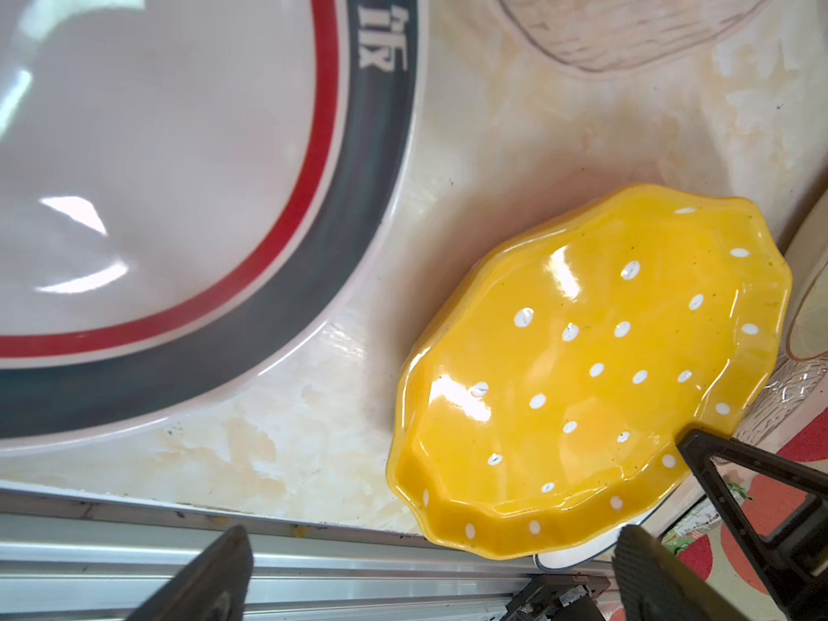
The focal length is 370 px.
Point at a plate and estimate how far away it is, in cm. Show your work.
Position in the image: (604, 338)
Opposite edges: (387, 472), (789, 271)
Apparent span = √((789 − 387)² + (472 − 271)²) = 449 px
True span ≈ 19.2 cm
Depth = focal length × true span / apparent span = 370 × 19.2 / 449 = 15.8 cm
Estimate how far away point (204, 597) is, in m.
0.075
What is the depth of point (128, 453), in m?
0.131
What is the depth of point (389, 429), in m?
0.181
